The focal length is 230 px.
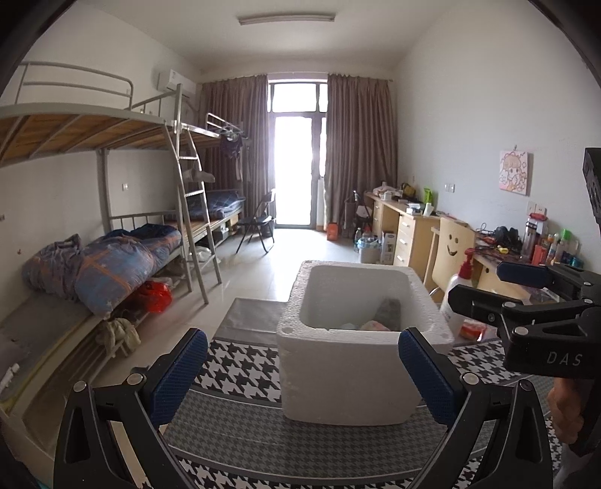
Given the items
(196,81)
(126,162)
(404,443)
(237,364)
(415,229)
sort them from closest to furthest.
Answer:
(404,443) < (237,364) < (415,229) < (126,162) < (196,81)

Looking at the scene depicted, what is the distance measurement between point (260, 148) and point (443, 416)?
3796 millimetres

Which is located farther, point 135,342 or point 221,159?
point 221,159

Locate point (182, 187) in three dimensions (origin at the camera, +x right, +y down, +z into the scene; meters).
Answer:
(-0.863, -0.540, 1.450)

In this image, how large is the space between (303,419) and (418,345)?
0.238 m

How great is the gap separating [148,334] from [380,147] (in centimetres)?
385.6

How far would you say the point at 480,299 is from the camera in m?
0.103

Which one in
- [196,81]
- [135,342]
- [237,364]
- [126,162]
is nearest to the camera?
[237,364]

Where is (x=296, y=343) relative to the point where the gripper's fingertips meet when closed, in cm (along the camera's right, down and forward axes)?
(-0.5, 3.7, 6.3)

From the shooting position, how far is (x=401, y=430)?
228 mm

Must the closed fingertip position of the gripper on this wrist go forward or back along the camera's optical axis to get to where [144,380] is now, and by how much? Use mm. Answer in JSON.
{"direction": "back", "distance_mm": 69}

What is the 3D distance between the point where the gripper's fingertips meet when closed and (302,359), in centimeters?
8.9

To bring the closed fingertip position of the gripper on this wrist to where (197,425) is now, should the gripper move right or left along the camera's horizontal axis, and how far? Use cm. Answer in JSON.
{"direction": "left", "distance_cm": 14.1}

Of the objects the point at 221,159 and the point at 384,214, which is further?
the point at 221,159

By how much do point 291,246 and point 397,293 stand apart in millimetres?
2826

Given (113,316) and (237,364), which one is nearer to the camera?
(237,364)

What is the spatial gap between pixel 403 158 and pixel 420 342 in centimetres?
365.6

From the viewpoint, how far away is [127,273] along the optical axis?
2.988 feet

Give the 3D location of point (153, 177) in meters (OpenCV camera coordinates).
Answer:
(-1.953, -1.106, 2.422)

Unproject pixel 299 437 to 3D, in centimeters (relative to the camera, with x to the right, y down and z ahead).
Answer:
(-0.4, 22.1, 23.1)

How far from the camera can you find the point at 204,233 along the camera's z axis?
2100mm

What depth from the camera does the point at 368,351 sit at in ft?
0.611

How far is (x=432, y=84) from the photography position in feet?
5.844

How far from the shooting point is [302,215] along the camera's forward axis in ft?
12.741

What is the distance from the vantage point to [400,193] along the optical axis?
2670 mm

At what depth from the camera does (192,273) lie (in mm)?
2175

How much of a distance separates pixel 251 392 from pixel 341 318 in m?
0.179
